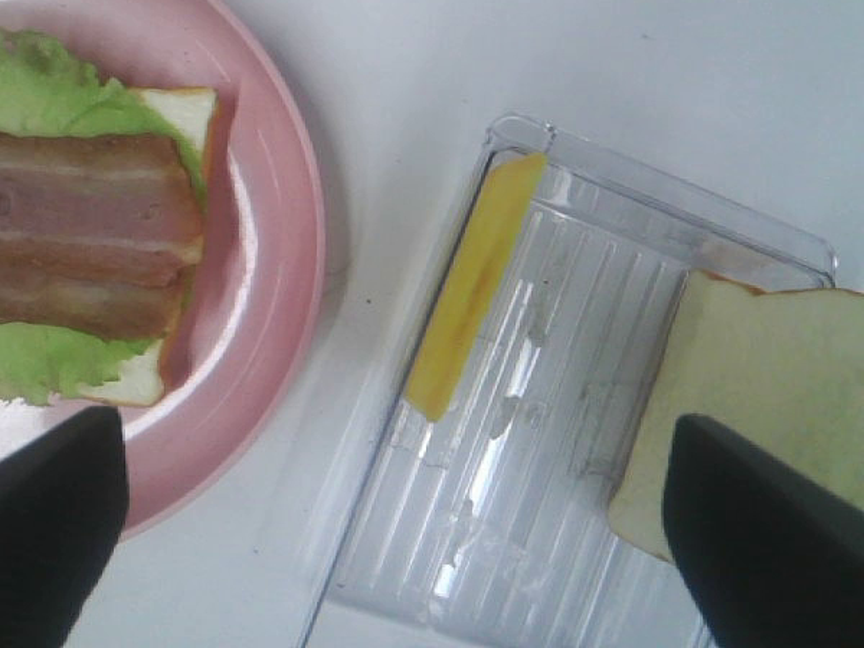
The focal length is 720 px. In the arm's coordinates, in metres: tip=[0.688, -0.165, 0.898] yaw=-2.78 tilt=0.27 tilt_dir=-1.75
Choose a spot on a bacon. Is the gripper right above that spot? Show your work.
Bacon: pixel (104, 208)
Where the gripper would land: (335, 303)
Offset right in the picture: about -0.076 m
Offset up in the picture: about 0.037 m
Picture right, in the arm's axes = (cos(yaw), sin(yaw)) = (cos(-2.78), sin(-2.78)) = (-0.935, -0.354)
Picture up, in the arm's axes = (-sin(yaw), cos(yaw)) = (0.354, -0.935)
Move = offset right * picture right + offset up * picture up = -0.076 * (-0.935, -0.354) + 0.037 * (0.354, -0.935) = (0.084, -0.008) m
Target = tip + move = (0.688, -0.165) + (0.084, -0.008) = (0.772, -0.173) m
Length of the move = sqrt(0.084^2 + (-0.008)^2) = 0.084 m
Lined up (within 0.02 m)? 0.084 >= 0.02, so no
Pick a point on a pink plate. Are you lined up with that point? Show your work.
Pink plate: pixel (133, 15)
Where the gripper would land: (335, 303)
Offset right in the picture: about -0.070 m
Offset up in the picture: about 0.102 m
Picture right, in the arm's axes = (cos(yaw), sin(yaw)) = (cos(-2.78), sin(-2.78)) = (-0.935, -0.354)
Picture up, in the arm's axes = (-sin(yaw), cos(yaw)) = (0.354, -0.935)
Move = offset right * picture right + offset up * picture up = -0.070 * (-0.935, -0.354) + 0.102 * (0.354, -0.935) = (0.102, -0.071) m
Target = tip + move = (0.688, -0.165) + (0.102, -0.071) = (0.790, -0.236) m
Length of the move = sqrt(0.102^2 + (-0.071)^2) = 0.124 m
Lined up (within 0.02 m)? 0.124 >= 0.02, so no
